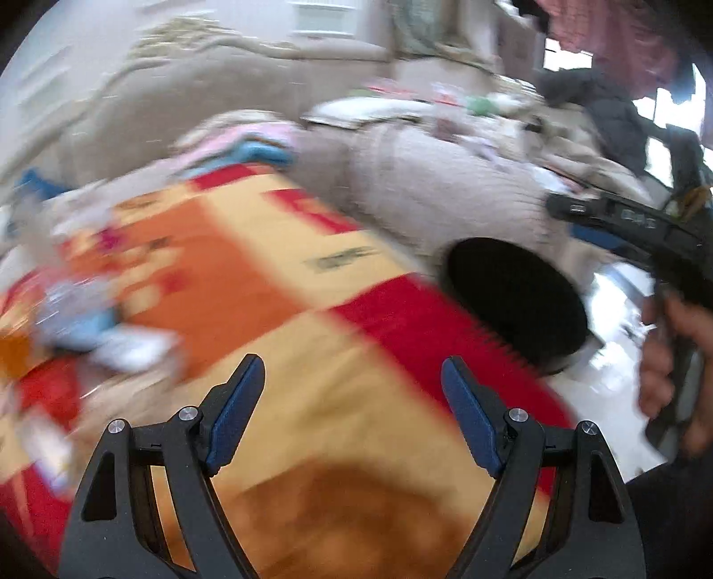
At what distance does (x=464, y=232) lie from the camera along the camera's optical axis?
789 mm

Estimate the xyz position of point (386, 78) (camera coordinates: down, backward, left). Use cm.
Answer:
(-144.3, -144.6, -22.8)

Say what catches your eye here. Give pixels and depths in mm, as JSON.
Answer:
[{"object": "black trash bin", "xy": [512, 298], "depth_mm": 349}]

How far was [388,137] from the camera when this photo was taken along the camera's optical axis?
3.400 ft

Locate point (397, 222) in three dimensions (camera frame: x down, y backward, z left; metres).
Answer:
(-0.275, -1.076, -0.180)

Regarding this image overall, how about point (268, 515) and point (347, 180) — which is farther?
point (347, 180)

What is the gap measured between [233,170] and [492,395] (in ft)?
1.804

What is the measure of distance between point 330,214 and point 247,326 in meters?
0.189

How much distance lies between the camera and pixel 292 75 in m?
1.236

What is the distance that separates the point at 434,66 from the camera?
4.179 ft

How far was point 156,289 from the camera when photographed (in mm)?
226

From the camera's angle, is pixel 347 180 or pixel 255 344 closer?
pixel 255 344

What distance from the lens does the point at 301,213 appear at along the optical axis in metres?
0.323

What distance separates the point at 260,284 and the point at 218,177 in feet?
1.145

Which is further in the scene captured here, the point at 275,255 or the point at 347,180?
the point at 347,180

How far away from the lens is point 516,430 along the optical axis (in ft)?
0.207

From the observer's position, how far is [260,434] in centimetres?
13.8

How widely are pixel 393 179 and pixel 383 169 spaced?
71mm
